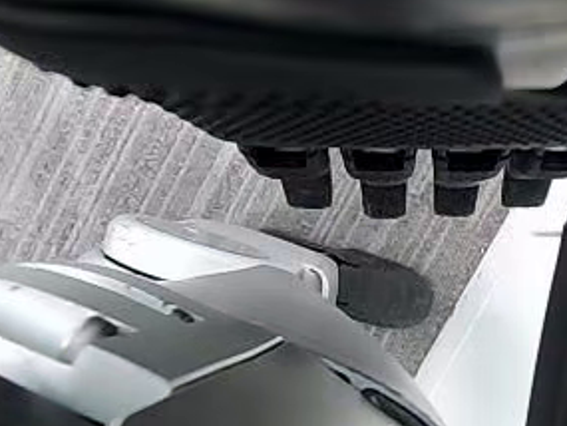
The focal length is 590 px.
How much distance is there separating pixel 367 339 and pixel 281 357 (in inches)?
2.24

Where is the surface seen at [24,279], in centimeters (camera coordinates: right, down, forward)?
(-4.2, 1.2, 11.1)

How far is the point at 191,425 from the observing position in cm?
7.0

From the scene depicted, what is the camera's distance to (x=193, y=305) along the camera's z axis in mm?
112

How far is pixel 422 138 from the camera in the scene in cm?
8.3

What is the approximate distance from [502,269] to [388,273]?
0.364ft

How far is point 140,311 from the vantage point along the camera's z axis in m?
0.10

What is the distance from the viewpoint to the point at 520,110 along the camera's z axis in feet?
0.22

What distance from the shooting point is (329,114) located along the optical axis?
0.08 metres

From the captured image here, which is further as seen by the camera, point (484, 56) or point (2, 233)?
point (2, 233)

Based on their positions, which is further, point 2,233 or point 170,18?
point 2,233

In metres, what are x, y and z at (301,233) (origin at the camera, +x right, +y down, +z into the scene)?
(0.019, 0.021, 0.600)

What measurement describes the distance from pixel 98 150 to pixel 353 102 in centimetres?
57.9

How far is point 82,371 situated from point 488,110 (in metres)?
0.07

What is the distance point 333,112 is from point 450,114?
0.01 meters

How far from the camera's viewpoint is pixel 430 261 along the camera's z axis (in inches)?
22.92

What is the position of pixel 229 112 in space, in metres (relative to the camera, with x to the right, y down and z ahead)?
(-0.006, -0.012, 0.081)

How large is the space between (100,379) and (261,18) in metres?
0.06

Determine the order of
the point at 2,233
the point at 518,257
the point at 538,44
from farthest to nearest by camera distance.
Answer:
the point at 2,233, the point at 518,257, the point at 538,44

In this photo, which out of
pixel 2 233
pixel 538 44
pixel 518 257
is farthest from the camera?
pixel 2 233

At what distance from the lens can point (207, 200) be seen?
60.6 centimetres

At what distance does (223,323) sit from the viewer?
10.4 cm
